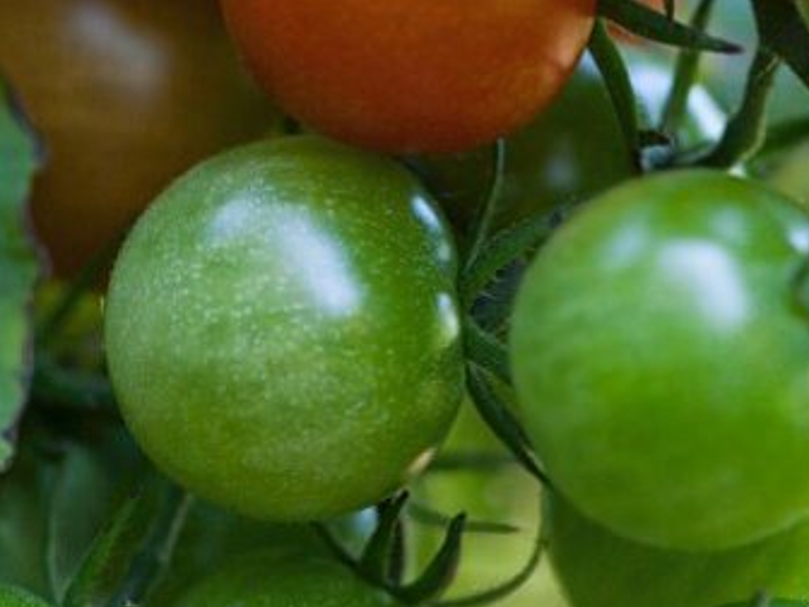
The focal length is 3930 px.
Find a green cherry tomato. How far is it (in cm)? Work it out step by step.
Location: (685, 364)
Endpoints: (617, 189), (752, 540)
Size in pixels = sqrt((752 - 617)^2 + (540 - 189)^2) = 376 px
True size: about 2.4 cm
Distance from the camera = focal length * true size / size in pixels = 3930 * 2.4 / 376 = 25.1 cm
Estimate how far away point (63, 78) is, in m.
0.316
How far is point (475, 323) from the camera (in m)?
0.279
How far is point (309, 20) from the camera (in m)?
0.276
